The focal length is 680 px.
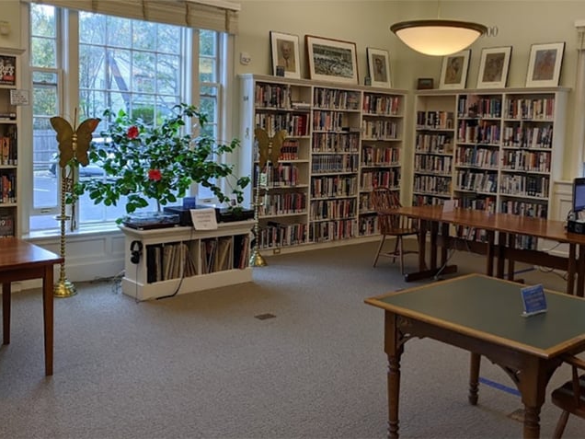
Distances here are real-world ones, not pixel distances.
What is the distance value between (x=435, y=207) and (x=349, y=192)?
1.62 meters

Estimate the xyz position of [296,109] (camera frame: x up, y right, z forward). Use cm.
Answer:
(127, 5, 780)

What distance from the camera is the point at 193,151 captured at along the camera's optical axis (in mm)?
6546

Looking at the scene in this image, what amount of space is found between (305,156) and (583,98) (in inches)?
126

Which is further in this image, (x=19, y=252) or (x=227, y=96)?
(x=227, y=96)

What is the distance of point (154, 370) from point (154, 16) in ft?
12.8

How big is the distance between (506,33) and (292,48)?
8.50 feet

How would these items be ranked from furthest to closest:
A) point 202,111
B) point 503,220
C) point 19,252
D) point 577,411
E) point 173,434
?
point 202,111
point 503,220
point 19,252
point 173,434
point 577,411

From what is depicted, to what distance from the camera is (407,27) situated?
17.2ft

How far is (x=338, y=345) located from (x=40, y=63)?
373cm

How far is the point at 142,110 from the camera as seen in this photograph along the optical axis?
22.6 ft

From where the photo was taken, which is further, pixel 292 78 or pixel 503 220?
pixel 292 78

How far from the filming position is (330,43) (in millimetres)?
8284

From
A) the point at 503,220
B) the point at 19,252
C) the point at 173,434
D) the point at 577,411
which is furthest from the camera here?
the point at 503,220

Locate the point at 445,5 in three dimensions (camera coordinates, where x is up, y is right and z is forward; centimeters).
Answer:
(281, 200, 875)

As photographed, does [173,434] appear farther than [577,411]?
Yes

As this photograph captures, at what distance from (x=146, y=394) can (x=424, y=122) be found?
6102mm

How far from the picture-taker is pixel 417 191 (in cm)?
903

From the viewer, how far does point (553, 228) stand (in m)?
5.72

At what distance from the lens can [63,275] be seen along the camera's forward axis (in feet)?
19.6

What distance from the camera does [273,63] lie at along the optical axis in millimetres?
7740

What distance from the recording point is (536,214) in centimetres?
774

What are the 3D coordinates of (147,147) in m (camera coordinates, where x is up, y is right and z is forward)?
(0.67, -1.35, 6.37)
